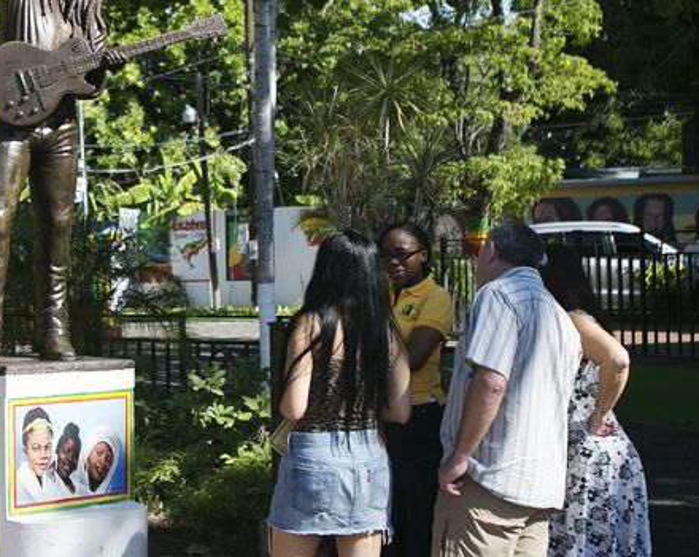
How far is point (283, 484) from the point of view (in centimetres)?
468

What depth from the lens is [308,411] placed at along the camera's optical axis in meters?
4.65

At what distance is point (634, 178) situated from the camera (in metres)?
37.1

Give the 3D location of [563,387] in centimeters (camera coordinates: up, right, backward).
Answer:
(-37, 73, -468)

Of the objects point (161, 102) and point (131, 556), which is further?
point (161, 102)

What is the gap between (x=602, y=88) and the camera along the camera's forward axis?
3143 centimetres

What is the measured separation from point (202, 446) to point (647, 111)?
35.4 metres

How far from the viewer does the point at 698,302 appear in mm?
14256

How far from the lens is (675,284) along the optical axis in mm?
14380

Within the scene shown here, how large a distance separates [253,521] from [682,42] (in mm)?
8939

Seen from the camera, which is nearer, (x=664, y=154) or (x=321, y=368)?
(x=321, y=368)

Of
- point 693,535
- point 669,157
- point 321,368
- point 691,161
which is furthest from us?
point 669,157

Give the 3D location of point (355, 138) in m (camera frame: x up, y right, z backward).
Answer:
(3.00, 0.12, -29.35)

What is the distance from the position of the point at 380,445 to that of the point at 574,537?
84 cm

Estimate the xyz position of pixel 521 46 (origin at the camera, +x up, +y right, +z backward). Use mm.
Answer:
(4842, 3591, -28706)

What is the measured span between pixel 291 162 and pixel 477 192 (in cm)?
652

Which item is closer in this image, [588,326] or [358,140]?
[588,326]

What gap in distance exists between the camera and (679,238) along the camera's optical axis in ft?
121

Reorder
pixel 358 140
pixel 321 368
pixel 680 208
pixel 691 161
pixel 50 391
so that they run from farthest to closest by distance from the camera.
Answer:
pixel 680 208 → pixel 358 140 → pixel 691 161 → pixel 50 391 → pixel 321 368

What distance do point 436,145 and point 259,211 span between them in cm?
1474

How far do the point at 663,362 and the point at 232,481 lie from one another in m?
7.29

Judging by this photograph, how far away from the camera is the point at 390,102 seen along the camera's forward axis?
99.1 ft

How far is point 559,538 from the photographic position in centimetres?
503
